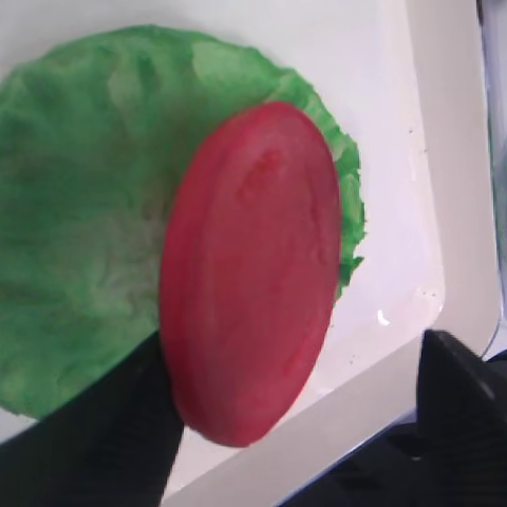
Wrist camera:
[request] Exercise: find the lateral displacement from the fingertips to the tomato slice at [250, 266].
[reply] 1.2 cm to the left
